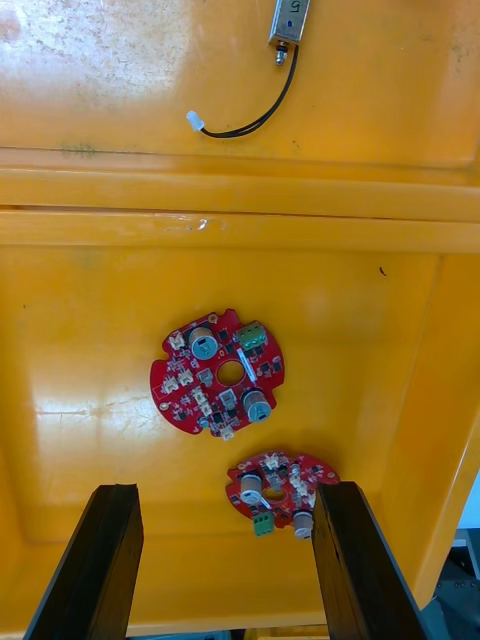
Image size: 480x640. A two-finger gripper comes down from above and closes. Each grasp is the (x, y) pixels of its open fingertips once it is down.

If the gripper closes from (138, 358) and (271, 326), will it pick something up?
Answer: Yes

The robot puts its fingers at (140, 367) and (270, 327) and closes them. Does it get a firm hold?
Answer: Yes

